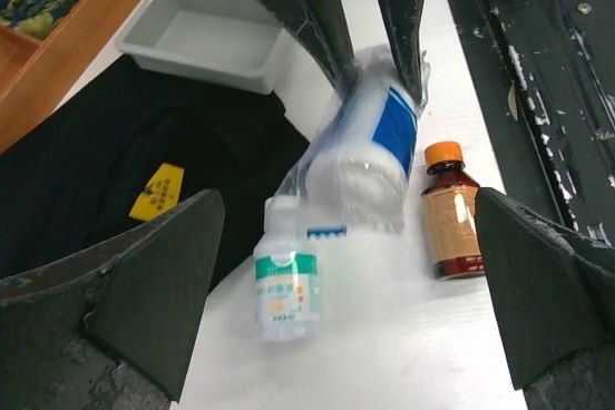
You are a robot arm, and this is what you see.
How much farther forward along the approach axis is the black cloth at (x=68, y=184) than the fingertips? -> 0.120 m.
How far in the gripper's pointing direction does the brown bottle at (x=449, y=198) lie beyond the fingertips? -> 0.083 m.
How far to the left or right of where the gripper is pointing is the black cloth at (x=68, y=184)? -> Left by 0.230 m.
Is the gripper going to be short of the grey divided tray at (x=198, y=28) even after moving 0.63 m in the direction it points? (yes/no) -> No.
